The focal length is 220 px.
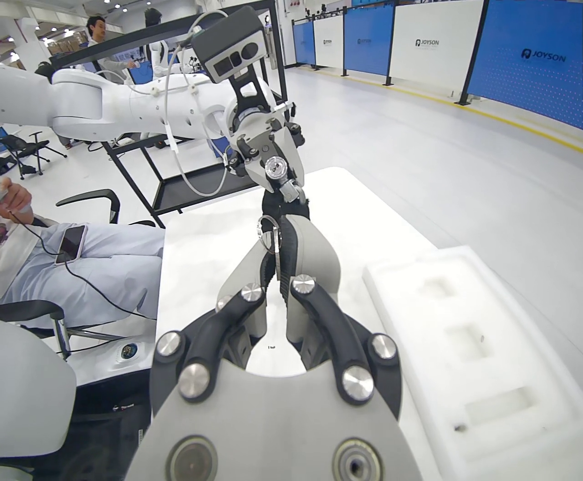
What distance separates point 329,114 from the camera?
3.033 meters

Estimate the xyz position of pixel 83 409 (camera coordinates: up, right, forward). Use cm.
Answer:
(-51.5, -58.0, 56.2)

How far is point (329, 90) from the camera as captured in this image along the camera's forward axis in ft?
13.124

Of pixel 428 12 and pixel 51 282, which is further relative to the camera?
pixel 428 12

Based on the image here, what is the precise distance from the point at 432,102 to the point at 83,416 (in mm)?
4245

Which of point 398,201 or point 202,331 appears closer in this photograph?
point 202,331

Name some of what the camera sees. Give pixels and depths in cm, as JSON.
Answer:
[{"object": "key", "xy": [275, 248], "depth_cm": 11.2}, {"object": "white foam tray", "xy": [456, 319], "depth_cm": 32.1}]

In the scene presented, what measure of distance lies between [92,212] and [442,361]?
2805 millimetres

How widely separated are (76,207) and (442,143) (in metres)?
3.794

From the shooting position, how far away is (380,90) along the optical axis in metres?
3.544

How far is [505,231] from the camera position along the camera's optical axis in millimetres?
1167

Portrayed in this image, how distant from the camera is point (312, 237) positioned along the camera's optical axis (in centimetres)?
10.2

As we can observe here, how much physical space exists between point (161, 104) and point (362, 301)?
49.2 cm

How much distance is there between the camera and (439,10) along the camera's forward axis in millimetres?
2570

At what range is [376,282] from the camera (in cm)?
37.8

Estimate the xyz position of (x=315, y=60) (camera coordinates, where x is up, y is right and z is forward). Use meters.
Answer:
(4.354, 0.799, 5.285)

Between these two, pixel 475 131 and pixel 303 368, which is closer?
pixel 303 368

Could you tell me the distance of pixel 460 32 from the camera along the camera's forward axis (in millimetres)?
2473
